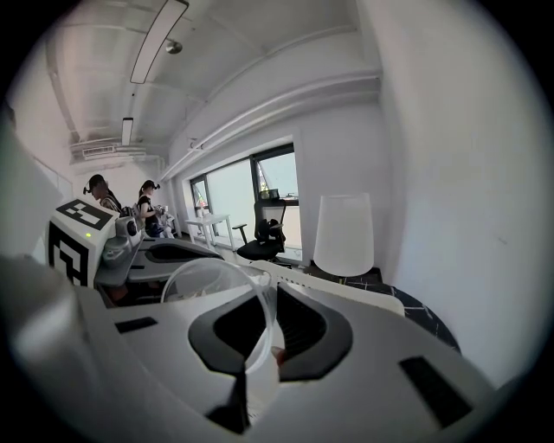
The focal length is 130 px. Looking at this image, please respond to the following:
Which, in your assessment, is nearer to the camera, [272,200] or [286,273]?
[286,273]

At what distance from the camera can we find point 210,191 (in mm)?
3157

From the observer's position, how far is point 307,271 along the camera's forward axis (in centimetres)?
178.0

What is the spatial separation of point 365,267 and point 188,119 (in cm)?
402.2

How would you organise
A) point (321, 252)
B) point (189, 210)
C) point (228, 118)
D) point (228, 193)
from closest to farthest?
point (321, 252) → point (228, 118) → point (228, 193) → point (189, 210)

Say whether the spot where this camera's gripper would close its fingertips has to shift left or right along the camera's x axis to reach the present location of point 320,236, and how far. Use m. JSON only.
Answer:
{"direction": "right", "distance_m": 0.111}

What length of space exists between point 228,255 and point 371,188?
2713 mm

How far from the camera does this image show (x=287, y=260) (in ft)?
6.645

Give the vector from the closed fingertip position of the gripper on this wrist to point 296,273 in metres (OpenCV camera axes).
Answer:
(0.050, 0.072, 0.184)

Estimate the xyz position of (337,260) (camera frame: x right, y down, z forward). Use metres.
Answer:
(0.131, 0.090, 0.269)

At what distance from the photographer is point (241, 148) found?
6.192ft

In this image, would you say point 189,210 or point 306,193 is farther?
point 189,210

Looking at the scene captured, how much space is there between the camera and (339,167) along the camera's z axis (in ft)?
4.266

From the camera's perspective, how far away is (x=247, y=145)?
182.4 cm

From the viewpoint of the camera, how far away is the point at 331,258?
0.906 ft

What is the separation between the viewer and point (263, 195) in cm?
195.8

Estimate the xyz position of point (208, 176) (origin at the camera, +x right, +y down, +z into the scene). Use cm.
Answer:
(-181.3, -115.0, 306.4)

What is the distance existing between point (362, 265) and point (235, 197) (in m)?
2.754

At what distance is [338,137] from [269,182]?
4.302 ft

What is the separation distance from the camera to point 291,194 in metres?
2.065

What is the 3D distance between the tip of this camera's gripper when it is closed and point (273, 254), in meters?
1.463

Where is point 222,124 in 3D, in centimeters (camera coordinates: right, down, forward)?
(-68.1, -118.8, 132.9)

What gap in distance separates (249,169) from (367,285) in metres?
2.414

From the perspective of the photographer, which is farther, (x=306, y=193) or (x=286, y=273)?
(x=306, y=193)

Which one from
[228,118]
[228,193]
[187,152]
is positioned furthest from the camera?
[228,193]

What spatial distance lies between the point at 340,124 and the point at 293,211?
1.357m

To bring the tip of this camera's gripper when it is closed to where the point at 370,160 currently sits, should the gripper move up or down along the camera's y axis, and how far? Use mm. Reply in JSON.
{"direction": "up", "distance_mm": 669}
